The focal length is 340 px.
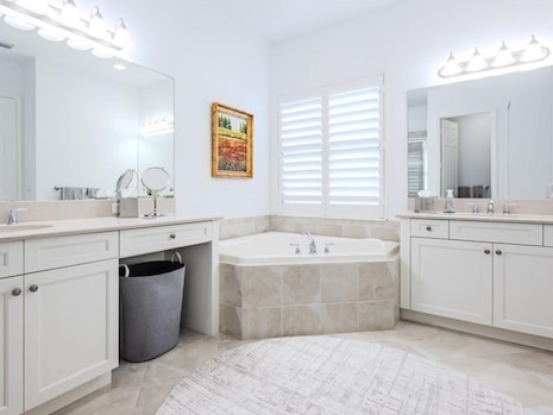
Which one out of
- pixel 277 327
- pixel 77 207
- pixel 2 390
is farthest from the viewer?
pixel 277 327

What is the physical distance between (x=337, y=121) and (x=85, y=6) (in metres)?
2.33

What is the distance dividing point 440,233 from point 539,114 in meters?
1.17

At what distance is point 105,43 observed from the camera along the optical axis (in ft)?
6.84

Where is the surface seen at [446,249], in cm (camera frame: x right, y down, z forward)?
(121, 29, 261)

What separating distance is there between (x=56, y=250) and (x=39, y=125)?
87cm

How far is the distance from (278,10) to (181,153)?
166 centimetres

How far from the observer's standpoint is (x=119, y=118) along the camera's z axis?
2262 mm

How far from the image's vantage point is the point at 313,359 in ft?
6.87

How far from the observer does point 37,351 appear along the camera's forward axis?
1.36m

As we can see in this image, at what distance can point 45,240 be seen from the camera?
1.37 metres

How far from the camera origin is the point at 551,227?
2268mm

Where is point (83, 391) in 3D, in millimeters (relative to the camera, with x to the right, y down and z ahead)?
(-943, 897, 1625)

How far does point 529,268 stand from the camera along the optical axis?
2.34m

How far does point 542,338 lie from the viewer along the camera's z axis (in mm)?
2379

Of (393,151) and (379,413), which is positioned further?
(393,151)

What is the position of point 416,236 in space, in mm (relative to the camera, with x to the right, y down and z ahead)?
(1048, 210, 2722)

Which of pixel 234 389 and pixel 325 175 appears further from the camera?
pixel 325 175

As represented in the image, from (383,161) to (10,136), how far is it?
2853mm

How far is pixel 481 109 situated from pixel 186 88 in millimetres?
2406

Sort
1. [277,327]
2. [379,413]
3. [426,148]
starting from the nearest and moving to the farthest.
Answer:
[379,413], [277,327], [426,148]

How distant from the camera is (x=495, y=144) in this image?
2.87 m

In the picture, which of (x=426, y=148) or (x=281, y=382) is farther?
(x=426, y=148)
